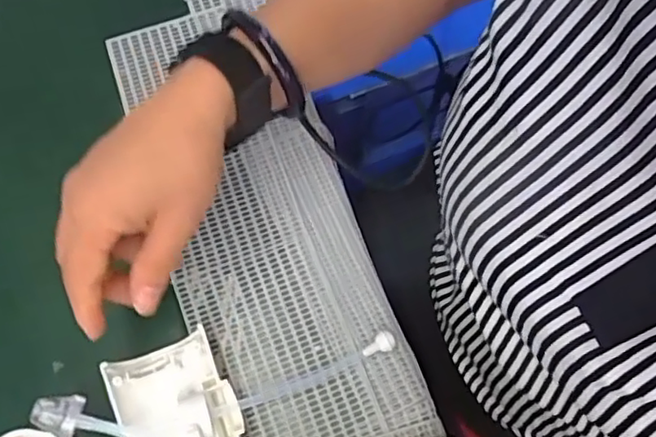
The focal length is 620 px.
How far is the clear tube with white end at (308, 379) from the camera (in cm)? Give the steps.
Edge pixels: (241, 409), (394, 339)
Real span ≈ 10.5 cm
Span in the image = √((394 - 241)² + (409 - 339)²) = 168 px
Depth = focal length · real span / span in the image = 620 · 10.5 / 168 = 38.8 cm
